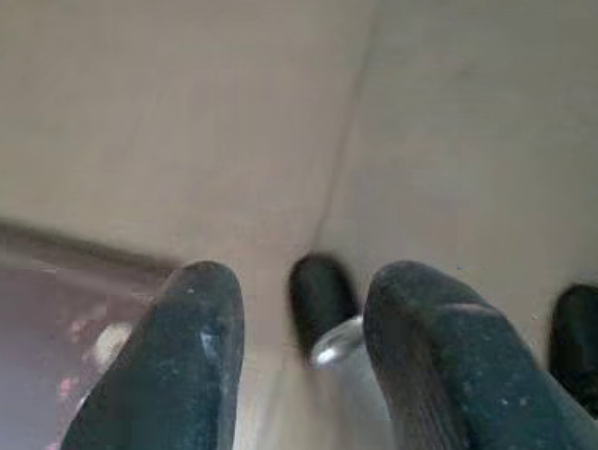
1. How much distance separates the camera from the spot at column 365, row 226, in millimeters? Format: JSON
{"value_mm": 649}
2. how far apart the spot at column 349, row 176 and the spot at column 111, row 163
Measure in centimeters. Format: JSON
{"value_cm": 24.1}
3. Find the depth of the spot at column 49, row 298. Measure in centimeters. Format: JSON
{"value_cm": 61.8}
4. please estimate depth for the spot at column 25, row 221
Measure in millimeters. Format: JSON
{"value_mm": 627}
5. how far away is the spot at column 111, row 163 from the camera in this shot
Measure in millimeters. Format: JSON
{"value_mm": 638}
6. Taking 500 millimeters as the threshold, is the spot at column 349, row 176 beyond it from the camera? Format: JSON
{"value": true}
